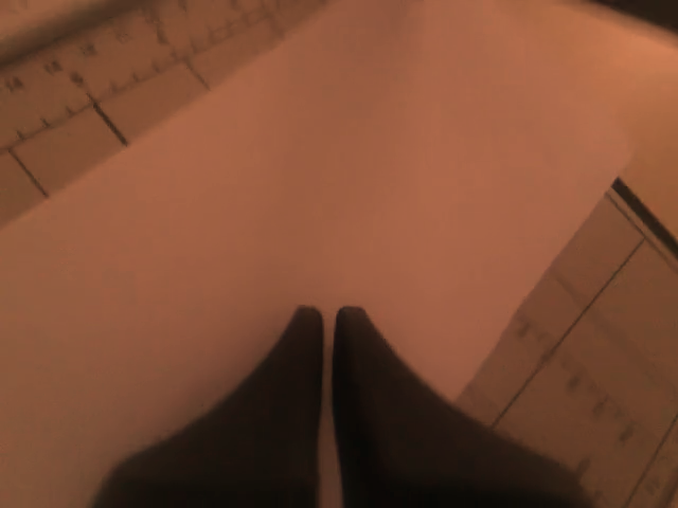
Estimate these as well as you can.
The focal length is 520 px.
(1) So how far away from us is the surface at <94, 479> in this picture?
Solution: 4.4 inches
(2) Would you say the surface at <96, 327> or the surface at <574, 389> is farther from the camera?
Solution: the surface at <574, 389>
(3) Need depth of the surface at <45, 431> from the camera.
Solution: 4.4 inches
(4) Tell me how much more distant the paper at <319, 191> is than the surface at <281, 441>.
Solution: 3.5 inches
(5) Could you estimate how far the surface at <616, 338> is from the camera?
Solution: 6.3 inches
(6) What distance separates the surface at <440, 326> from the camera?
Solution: 5.8 inches
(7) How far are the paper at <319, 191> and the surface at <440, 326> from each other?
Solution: 2.0 inches
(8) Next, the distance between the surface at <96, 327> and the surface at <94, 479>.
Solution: 1.3 inches
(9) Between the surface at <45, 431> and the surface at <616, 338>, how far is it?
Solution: 6.1 inches
